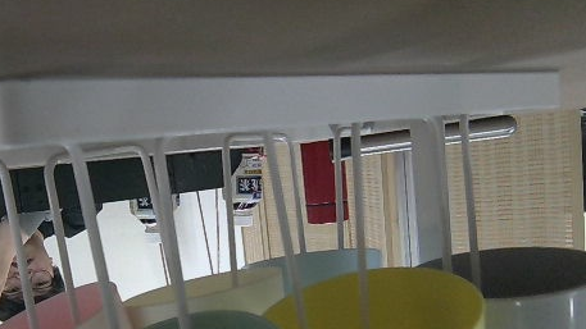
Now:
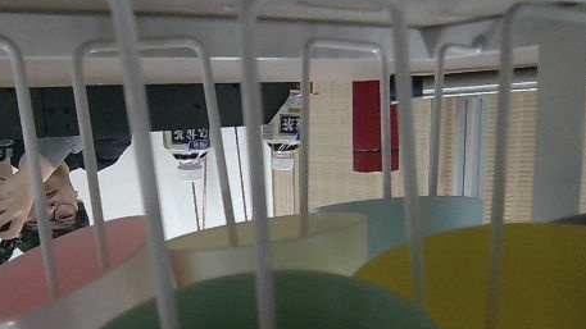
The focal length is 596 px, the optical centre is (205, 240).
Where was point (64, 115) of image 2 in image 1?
[37, 193]
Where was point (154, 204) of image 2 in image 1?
[104, 274]
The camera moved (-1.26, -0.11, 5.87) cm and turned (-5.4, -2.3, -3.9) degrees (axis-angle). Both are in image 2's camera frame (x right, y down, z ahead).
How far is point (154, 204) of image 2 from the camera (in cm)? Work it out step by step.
Same point in image 1: (104, 274)
Lens distortion: small
With the camera's turn undone = (104, 274) rotated by (5.4, 2.3, 3.9) degrees = (128, 212)
Parallax in x = 128 − 154 = -26 px
Pixels from centre = 128 − 205 = -77 px
Depth = (focal length × move right − pixels from centre × move ahead) / parallax = (596 × (-1.26) − (-77) × 5.87) / (-26) = (-750.96 − (-451.99)) / (-26) = -298.97 / (-26) = 11.5 cm
